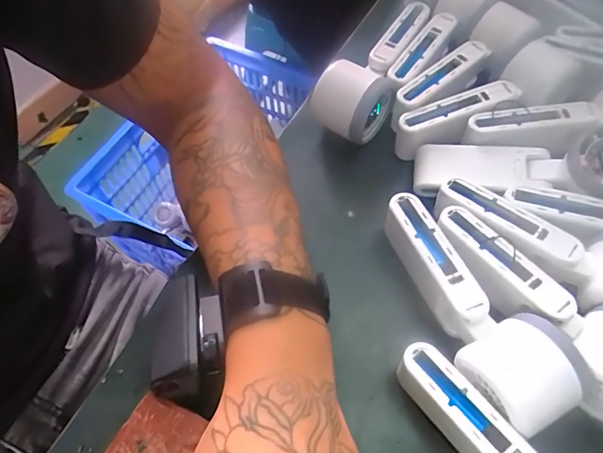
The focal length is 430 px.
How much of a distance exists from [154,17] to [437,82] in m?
0.225

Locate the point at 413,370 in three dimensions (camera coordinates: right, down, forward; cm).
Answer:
(6.8, 8.8, 26.4)

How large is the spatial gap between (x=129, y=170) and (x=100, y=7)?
25.87 inches

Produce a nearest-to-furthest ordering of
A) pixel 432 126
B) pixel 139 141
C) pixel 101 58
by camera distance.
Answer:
1. pixel 101 58
2. pixel 432 126
3. pixel 139 141

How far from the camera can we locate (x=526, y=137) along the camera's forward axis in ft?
1.114

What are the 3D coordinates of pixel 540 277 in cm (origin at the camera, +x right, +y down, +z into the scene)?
(15.4, 3.3, 28.0)

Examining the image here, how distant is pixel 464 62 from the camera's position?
0.375 metres

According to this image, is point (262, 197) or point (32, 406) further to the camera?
point (32, 406)

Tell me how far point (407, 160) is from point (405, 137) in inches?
1.03

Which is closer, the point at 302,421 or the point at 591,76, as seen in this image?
the point at 302,421

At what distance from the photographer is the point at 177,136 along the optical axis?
12.44 inches

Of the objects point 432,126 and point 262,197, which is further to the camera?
point 432,126

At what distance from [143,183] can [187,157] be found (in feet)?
2.217

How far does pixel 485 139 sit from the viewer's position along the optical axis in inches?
13.72

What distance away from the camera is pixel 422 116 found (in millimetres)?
358

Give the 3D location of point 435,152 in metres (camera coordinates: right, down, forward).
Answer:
(0.112, -0.062, 0.362)

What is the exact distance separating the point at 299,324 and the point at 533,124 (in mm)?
251

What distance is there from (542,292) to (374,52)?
0.773ft

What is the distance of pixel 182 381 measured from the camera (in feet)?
0.769

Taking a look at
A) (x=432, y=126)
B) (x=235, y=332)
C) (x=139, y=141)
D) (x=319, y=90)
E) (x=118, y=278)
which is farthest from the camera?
(x=139, y=141)

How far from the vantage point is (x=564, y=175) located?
324 mm

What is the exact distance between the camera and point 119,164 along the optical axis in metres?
0.844

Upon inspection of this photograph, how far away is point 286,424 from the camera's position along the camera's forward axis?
0.197m
